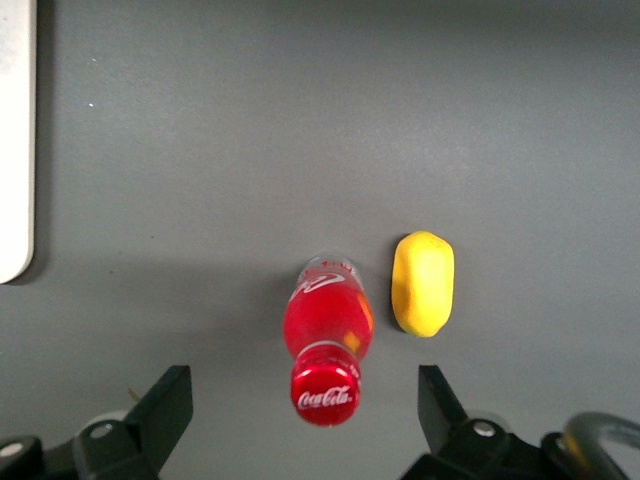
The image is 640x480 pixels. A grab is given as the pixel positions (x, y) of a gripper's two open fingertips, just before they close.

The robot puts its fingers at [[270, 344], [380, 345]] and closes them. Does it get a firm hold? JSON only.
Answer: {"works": true}

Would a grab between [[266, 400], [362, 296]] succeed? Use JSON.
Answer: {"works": true}

